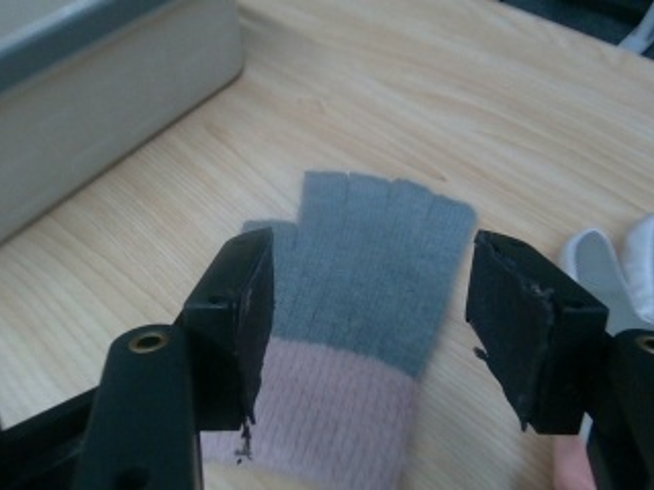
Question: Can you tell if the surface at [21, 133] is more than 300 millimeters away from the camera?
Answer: no

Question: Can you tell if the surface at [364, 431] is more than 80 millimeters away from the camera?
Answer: yes

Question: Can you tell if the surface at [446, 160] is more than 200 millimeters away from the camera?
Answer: yes

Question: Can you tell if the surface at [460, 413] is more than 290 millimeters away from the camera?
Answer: no

